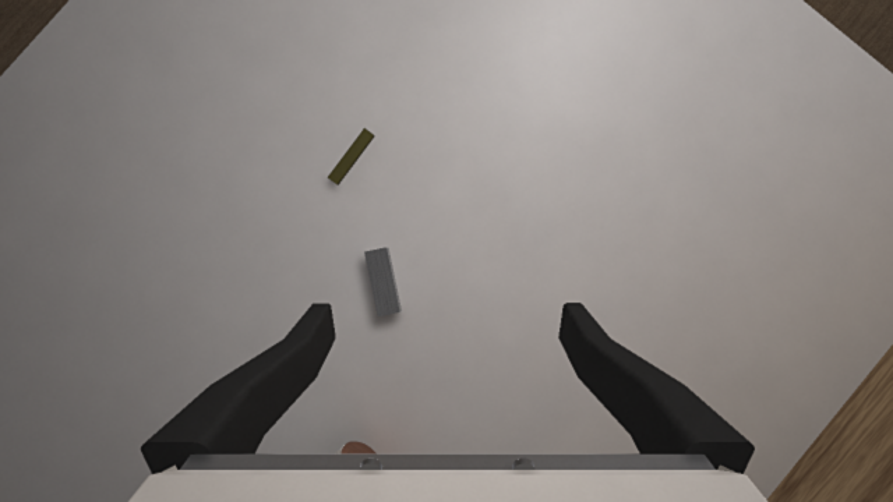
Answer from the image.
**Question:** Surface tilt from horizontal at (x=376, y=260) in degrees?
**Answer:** 0

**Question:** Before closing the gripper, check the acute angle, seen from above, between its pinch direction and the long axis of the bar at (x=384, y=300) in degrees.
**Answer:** 78

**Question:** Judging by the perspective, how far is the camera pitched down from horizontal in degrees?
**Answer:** 88

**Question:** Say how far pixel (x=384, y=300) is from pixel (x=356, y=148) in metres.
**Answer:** 0.172

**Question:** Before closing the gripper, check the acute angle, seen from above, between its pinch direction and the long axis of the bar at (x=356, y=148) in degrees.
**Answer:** 54

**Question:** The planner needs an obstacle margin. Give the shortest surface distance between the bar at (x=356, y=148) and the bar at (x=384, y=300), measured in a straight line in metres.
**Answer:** 0.082

